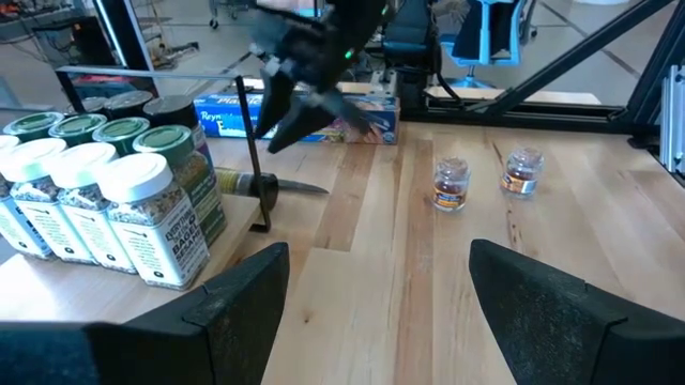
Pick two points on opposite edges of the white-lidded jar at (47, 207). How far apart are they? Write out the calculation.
Physical span ~ 10.7 cm
Endpoints: (30, 141), (60, 258)
Apparent span = sqrt((60 - 30)**2 + (258 - 141)**2) = 121 px
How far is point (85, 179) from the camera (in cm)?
24.5
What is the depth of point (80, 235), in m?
0.28
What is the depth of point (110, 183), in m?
0.23
